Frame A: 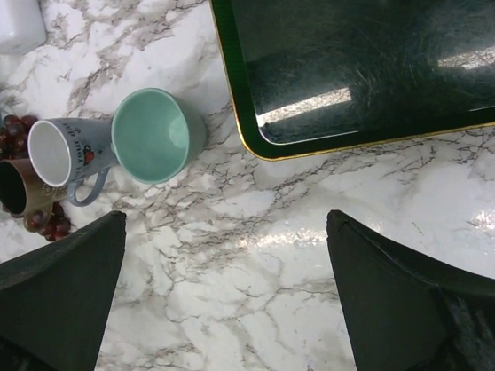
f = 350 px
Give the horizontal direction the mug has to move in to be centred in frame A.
Right.
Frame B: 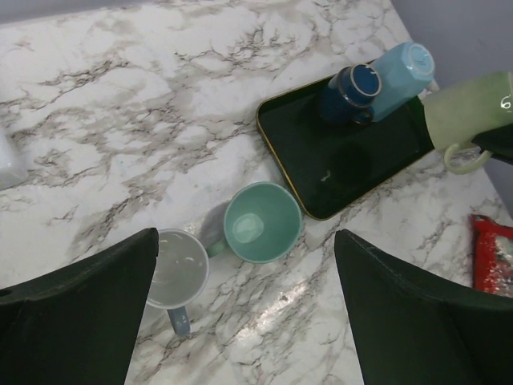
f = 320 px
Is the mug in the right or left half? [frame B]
Right.
